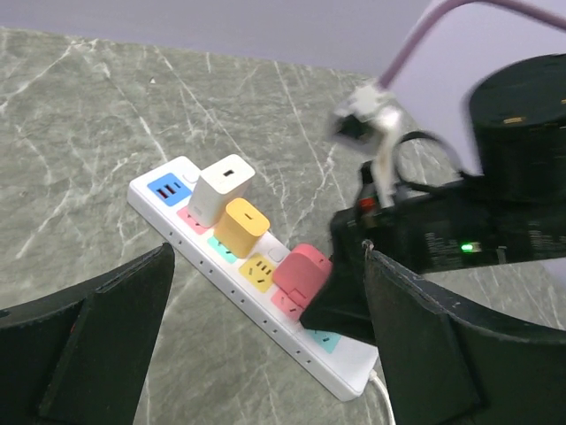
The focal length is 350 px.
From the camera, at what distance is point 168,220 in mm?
338

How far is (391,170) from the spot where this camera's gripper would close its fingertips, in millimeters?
125

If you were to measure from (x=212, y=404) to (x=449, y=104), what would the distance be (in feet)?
2.579

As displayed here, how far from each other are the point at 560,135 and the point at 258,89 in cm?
51.2

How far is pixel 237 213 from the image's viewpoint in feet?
1.053

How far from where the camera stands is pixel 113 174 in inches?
14.76

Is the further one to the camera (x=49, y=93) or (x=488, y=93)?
(x=49, y=93)

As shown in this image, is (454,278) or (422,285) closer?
(422,285)

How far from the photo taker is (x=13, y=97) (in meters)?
0.378

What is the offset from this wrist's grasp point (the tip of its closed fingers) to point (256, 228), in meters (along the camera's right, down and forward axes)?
(-0.017, -0.005, 0.171)

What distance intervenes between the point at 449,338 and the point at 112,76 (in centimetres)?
51.9

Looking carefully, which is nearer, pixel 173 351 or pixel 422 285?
pixel 422 285

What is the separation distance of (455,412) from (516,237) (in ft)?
0.558

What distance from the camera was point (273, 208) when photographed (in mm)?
448

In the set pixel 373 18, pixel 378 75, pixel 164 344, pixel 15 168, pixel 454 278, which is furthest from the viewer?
pixel 378 75

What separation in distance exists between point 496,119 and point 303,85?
0.568 m

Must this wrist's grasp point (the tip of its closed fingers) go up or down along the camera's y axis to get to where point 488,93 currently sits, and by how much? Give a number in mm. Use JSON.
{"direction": "up", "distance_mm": 79}

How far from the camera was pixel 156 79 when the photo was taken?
0.502m

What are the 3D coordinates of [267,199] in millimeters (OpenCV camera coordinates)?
(-19, -20, 453)

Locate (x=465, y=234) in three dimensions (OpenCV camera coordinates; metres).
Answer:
(0.116, 0.012, 0.218)

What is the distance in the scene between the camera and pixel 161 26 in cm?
53.6

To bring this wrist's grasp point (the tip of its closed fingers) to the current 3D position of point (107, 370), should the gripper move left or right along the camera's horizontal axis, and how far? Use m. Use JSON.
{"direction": "left", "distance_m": 0.042}

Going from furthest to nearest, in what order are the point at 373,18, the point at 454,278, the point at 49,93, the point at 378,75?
the point at 378,75 > the point at 373,18 > the point at 454,278 > the point at 49,93

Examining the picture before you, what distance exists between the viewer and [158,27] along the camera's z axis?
21.10 inches

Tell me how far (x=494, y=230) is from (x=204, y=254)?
0.788 ft

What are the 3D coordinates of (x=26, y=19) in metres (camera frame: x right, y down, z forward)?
(-0.331, -0.252, 0.445)

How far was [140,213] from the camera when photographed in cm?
36.0
